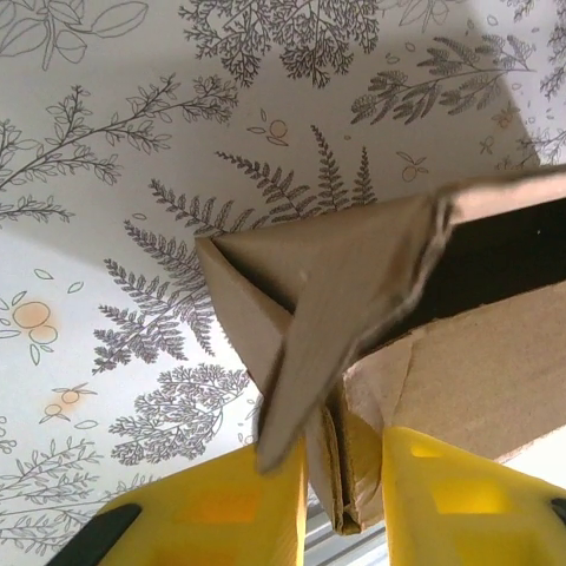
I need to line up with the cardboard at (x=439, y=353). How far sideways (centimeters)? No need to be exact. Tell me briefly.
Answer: 2 centimetres to the right, roughly.
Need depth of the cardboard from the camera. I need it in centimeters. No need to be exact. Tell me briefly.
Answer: Close to 11 centimetres.
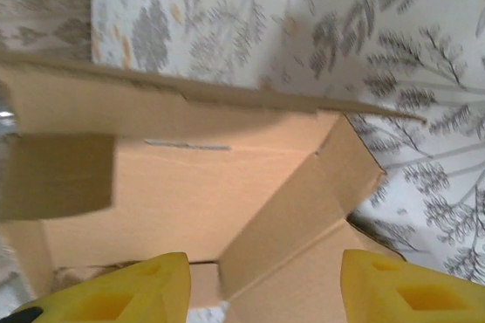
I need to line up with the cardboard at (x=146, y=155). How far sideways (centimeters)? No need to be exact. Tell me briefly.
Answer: 5 centimetres to the left, roughly.
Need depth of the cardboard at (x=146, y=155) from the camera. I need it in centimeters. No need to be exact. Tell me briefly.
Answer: Close to 15 centimetres.
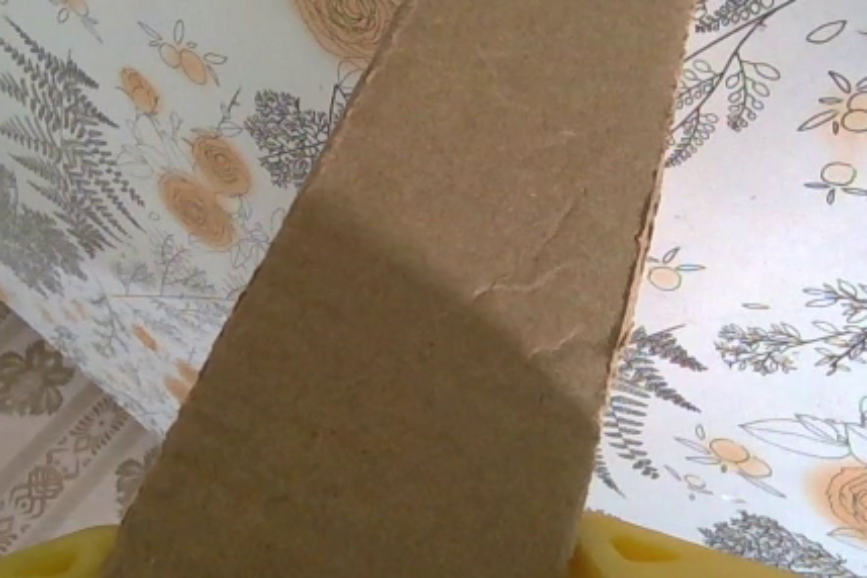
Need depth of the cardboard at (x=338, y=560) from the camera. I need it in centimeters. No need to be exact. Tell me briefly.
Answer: Close to 7 centimetres.
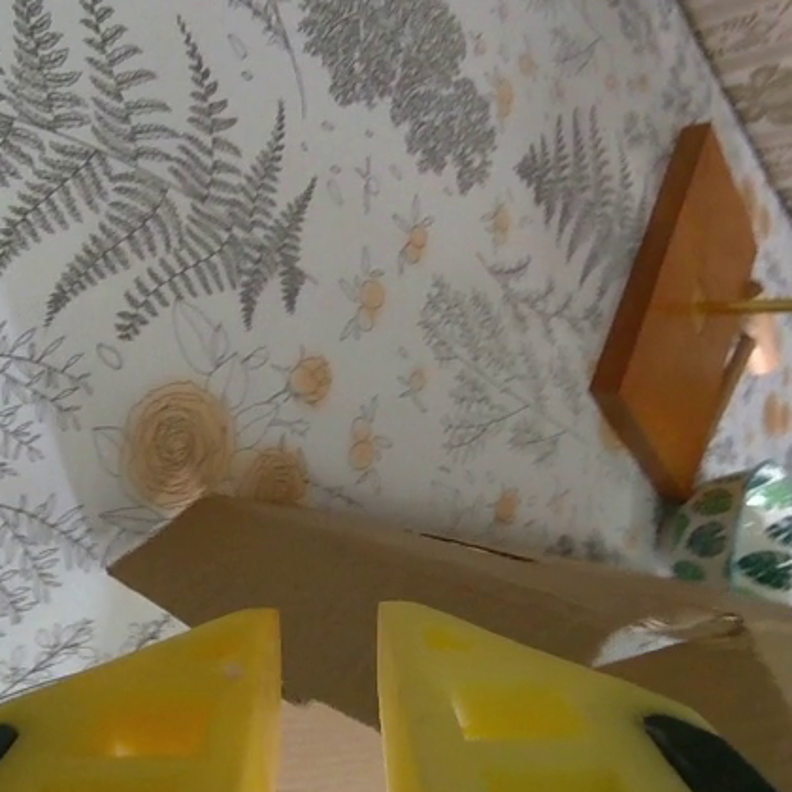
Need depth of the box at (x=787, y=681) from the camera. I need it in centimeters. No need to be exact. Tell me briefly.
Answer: Close to 16 centimetres.
